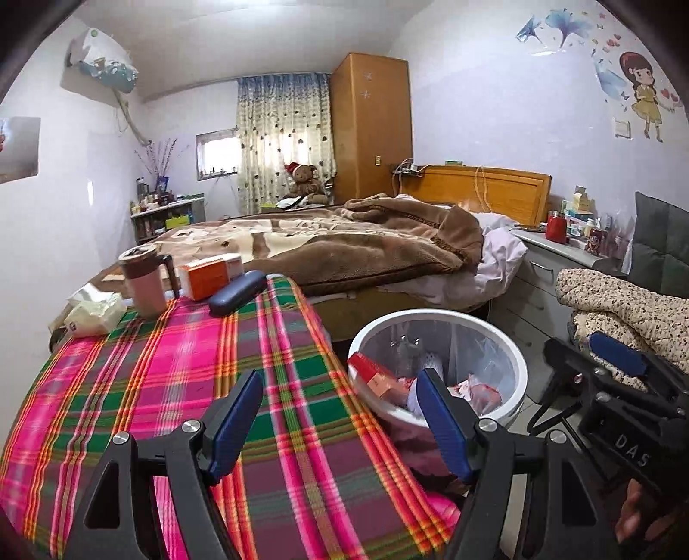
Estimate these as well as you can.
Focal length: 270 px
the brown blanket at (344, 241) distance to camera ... 0.904 m
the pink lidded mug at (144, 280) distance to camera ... 0.402 m
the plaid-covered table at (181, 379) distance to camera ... 0.288 m
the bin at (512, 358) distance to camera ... 0.306 m
